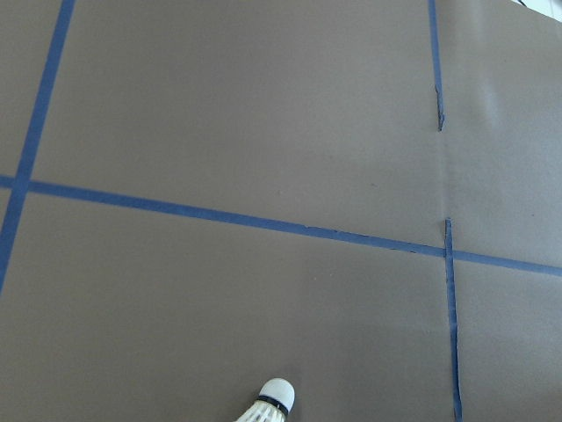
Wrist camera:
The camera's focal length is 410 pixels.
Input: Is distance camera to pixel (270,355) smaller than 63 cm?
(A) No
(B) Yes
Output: B
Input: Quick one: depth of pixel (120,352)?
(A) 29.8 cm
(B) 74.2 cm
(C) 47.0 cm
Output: A
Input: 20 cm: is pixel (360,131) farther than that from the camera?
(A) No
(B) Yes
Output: B
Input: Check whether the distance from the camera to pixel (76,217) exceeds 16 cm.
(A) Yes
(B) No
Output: A
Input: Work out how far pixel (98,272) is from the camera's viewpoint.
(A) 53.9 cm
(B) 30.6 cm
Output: B
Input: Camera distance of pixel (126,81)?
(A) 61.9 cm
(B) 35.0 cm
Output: B
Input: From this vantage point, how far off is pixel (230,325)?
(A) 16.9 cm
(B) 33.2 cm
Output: B
